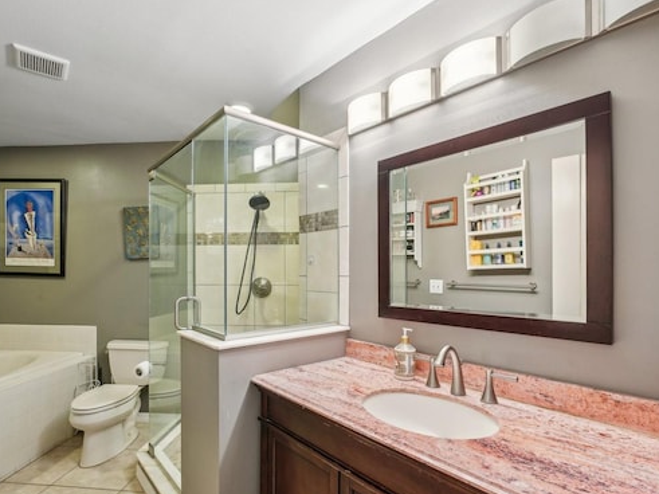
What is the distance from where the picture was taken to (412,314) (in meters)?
1.50

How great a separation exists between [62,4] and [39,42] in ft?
1.24

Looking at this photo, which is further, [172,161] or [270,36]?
[172,161]

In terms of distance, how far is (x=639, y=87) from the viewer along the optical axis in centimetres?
101

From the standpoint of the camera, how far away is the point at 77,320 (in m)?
2.97

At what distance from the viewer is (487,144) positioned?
4.28 ft

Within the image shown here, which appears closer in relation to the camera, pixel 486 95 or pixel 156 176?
pixel 486 95

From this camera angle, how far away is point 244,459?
4.45 feet

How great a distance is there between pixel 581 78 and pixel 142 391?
3.53 m

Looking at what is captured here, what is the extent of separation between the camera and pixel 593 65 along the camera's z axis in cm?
109

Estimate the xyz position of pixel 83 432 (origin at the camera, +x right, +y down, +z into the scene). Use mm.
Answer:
(-1812, 1371, 2410)

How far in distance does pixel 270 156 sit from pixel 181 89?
761 mm

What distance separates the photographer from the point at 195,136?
1.76 m

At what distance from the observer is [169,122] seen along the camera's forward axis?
2.70m

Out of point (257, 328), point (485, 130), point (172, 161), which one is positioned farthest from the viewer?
point (172, 161)

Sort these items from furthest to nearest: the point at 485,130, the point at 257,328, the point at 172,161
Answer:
the point at 172,161, the point at 257,328, the point at 485,130

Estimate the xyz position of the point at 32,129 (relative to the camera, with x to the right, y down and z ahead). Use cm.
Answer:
(-238, -94, 270)

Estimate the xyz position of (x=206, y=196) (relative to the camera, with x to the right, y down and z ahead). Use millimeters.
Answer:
(-686, -274, 1900)

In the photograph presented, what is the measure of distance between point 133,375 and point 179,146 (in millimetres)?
1973

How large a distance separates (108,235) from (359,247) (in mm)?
2505

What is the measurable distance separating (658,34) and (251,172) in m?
1.63

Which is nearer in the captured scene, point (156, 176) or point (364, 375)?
point (364, 375)

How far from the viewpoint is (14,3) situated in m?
1.43
